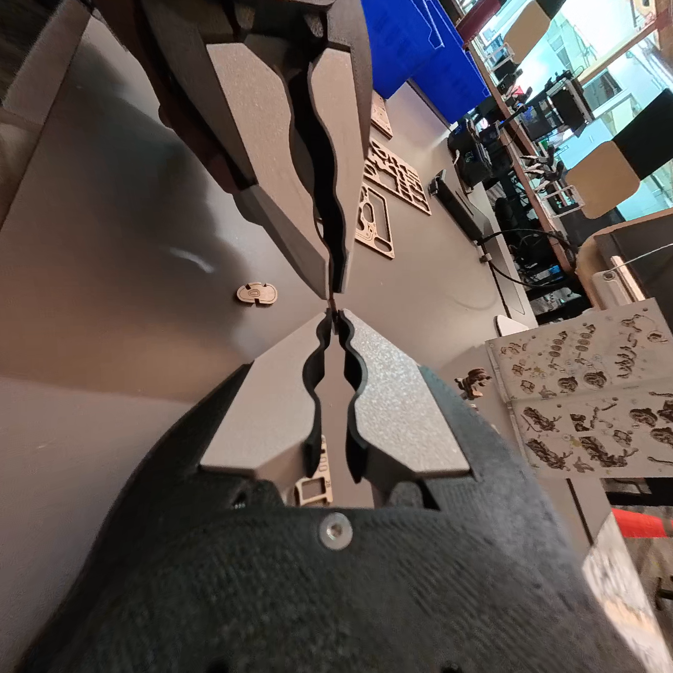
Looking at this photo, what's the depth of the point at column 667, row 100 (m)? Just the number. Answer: 1.230
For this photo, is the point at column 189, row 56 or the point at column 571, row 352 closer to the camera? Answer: point at column 189, row 56
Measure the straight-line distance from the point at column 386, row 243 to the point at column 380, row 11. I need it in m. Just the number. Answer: 0.341
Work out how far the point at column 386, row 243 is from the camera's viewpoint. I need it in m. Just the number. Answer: 0.314
